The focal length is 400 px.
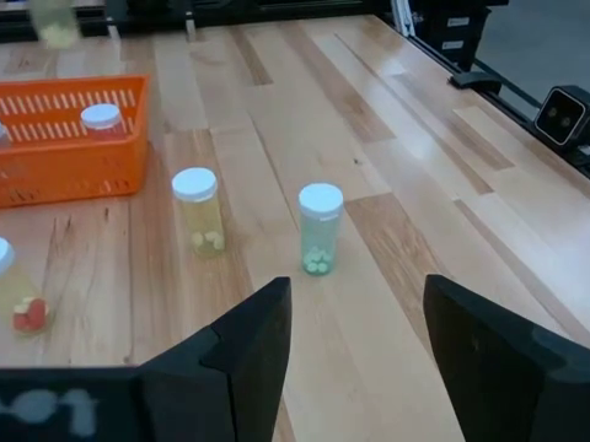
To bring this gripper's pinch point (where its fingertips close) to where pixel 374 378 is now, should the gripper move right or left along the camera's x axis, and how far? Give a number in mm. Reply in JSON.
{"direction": "right", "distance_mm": 26}

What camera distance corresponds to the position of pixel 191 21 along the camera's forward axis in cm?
59.6

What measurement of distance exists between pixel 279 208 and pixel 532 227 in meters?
0.203

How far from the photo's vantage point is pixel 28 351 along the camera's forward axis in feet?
0.779

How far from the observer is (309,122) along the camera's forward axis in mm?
419

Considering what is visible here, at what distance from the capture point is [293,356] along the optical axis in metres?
0.231

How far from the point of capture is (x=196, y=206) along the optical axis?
25.0 centimetres

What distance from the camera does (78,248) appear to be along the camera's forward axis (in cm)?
29.4

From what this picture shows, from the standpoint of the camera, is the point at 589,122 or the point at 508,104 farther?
the point at 508,104

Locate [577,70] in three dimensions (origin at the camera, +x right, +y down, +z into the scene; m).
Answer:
(1.738, -0.930, 2.308)

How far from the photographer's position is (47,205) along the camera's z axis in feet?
1.076

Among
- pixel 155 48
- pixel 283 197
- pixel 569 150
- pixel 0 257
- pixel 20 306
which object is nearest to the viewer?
pixel 0 257

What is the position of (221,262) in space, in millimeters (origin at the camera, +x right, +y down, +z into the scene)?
(-50, 29, 283)

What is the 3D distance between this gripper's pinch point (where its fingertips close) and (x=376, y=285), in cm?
16.4

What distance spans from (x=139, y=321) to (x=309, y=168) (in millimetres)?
188

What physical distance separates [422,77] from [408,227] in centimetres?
27.7

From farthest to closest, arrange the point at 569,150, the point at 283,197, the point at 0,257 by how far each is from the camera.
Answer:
the point at 569,150 → the point at 283,197 → the point at 0,257

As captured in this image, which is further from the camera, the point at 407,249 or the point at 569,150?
the point at 569,150

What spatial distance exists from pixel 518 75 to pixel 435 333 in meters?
2.718

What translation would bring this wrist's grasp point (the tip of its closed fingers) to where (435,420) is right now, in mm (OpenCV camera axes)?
(55, 85, 94)

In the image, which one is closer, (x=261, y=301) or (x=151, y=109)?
(x=261, y=301)

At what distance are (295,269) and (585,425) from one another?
23.4cm

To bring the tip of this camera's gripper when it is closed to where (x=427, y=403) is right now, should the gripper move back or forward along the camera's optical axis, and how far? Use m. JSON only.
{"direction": "forward", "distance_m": 0.100}

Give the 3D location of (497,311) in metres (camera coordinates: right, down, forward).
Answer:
(0.041, 0.018, 0.077)

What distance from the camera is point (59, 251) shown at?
293mm

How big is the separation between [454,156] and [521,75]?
241.6 centimetres

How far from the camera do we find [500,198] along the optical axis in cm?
32.9
